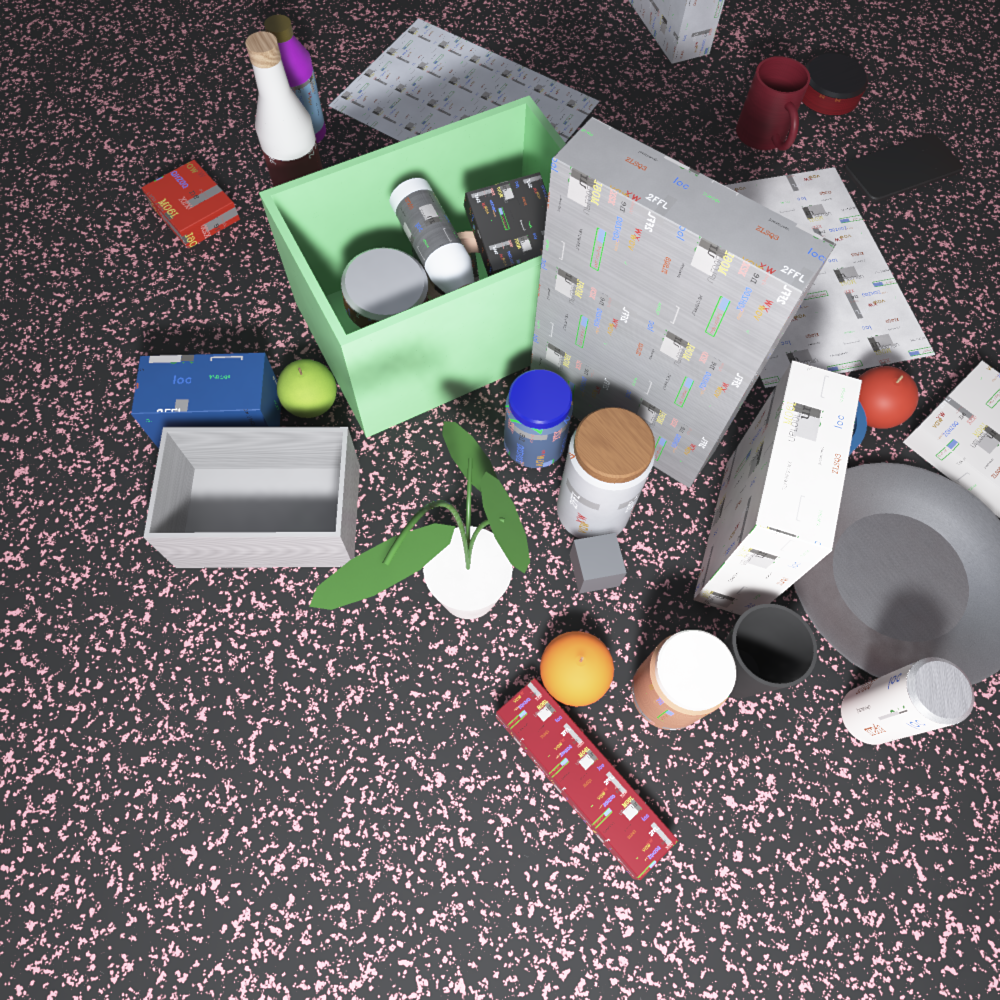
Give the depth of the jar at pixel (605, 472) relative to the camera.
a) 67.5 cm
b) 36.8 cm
a

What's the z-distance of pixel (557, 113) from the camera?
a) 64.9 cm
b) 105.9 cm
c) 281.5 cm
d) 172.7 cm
b

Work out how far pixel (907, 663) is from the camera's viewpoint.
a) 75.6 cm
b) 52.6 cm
a

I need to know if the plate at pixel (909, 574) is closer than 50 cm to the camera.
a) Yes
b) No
b

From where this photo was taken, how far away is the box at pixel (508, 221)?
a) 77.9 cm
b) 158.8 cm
a

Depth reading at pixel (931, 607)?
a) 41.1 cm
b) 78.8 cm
b

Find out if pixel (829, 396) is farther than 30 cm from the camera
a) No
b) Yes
b

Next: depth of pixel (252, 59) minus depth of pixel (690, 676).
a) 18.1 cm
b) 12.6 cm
b

